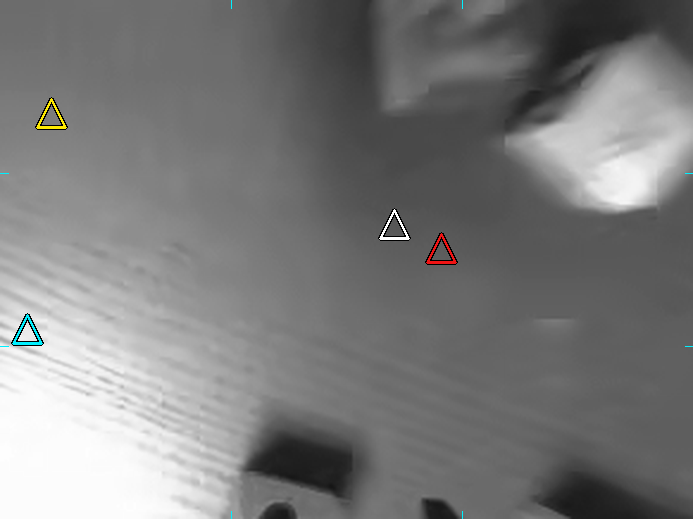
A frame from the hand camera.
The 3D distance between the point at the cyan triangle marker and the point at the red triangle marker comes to 4.1 in.
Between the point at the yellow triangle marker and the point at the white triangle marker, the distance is 3.3 in.
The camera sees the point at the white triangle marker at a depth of 7.6 in.
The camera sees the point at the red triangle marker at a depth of 7.7 in.
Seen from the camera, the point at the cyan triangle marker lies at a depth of 7.3 in.
